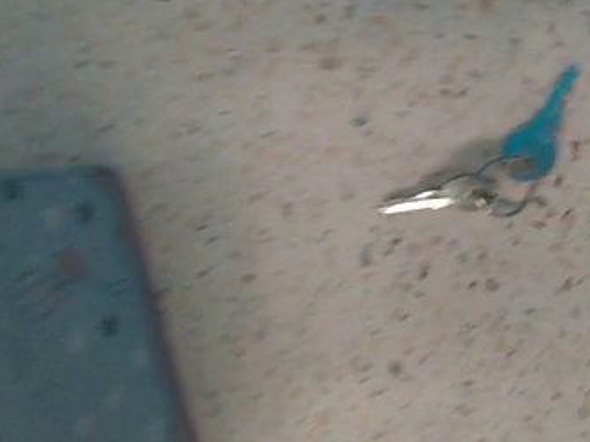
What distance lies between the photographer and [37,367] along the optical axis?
0.155m

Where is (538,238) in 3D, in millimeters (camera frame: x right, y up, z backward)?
(62, -4, -171)

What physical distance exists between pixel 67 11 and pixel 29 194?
0.221 ft

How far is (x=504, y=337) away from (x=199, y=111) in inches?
4.09

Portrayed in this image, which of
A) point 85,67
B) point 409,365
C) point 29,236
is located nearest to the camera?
point 29,236

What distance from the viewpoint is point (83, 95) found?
0.685 ft

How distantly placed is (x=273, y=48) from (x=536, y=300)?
97 mm

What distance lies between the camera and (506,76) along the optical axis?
0.169 metres

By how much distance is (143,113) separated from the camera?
203 mm

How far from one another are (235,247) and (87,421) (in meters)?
0.060

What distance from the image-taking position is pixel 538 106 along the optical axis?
0.167 meters

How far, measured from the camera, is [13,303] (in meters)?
0.153

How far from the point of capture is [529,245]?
17.2cm

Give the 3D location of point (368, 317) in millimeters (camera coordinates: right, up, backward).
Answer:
(20, -27, -188)

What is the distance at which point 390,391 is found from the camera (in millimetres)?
188

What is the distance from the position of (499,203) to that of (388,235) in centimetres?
3.0

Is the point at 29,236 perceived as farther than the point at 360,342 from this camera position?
No

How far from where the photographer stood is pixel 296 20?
185 millimetres

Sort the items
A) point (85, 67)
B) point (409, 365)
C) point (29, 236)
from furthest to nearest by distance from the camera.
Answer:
point (85, 67) > point (409, 365) > point (29, 236)

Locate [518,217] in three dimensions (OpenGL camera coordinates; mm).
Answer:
(57, 1, -172)

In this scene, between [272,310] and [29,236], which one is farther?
[272,310]

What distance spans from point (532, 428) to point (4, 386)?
0.418ft
